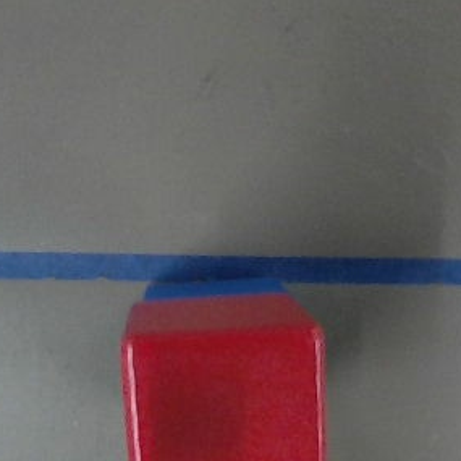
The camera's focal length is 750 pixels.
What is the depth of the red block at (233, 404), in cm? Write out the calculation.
Real span ≈ 5.0 cm
Edge pixels: (124, 411), (324, 399)
Span in the image = √((324 - 124)² + (411 - 399)²) = 200 px
Distance = focal length × real span / span in the image = 750 × 5.0 / 200 = 18.8 cm
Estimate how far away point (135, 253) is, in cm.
26.9
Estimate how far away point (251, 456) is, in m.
0.191
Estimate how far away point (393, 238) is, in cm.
27.1
